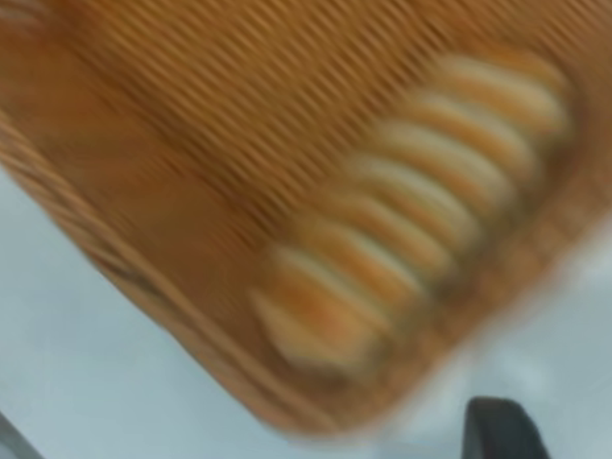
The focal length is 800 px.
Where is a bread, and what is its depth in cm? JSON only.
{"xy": [447, 172], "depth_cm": 26.6}
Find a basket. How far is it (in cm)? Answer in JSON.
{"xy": [172, 86], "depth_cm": 37.4}
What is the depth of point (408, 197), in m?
0.27
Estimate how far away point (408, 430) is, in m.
0.35
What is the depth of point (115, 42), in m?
0.38
